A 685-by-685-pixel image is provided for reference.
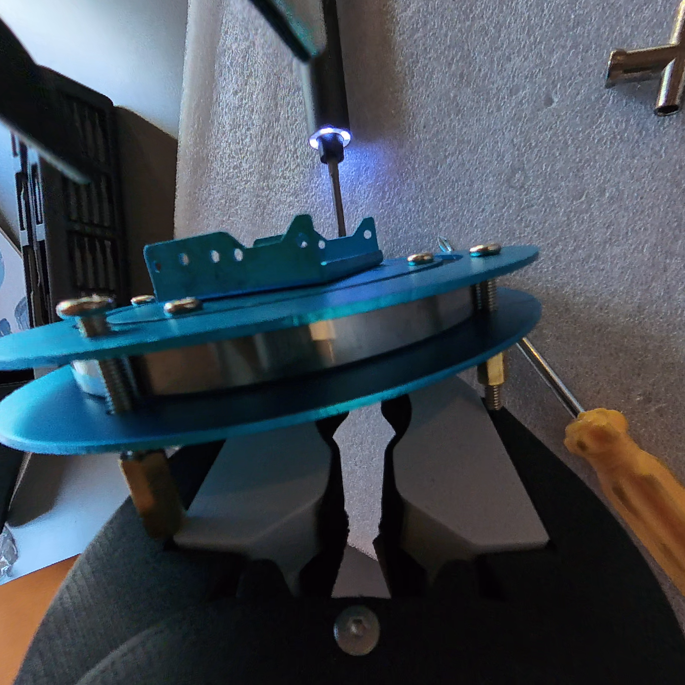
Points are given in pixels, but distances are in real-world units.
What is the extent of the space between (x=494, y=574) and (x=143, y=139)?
10.56 inches

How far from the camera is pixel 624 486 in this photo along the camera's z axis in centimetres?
9.8

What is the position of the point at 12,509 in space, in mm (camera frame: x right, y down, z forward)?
(-291, 150, 358)

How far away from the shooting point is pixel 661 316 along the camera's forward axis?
10.4 cm

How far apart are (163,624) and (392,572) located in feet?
0.399

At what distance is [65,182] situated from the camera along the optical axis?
22.2 centimetres

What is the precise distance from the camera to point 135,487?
64 mm

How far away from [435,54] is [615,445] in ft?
0.462

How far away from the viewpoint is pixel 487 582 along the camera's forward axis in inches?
2.23

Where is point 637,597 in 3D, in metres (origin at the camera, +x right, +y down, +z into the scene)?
(0.044, 0.038, 0.052)

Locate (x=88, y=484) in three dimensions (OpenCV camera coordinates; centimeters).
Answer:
(-18.1, 10.4, 28.6)

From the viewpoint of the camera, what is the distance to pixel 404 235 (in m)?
0.146

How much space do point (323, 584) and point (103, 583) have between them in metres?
0.126

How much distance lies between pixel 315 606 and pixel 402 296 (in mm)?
45

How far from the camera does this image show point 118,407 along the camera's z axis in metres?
0.060

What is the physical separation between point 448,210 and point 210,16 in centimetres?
15.8

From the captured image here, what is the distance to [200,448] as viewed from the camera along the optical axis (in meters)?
0.084

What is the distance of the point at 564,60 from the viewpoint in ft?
0.382
